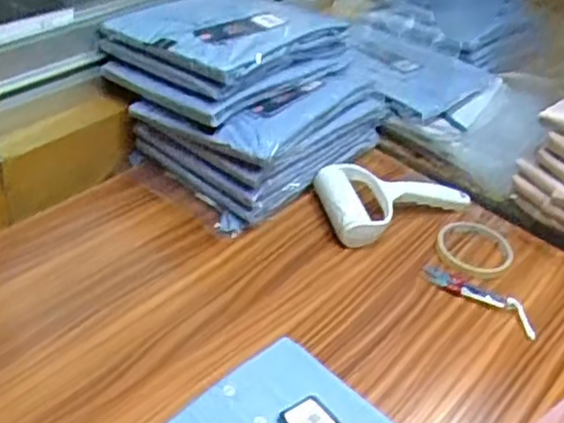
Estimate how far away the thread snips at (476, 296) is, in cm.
74.0
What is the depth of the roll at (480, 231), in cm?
80.0
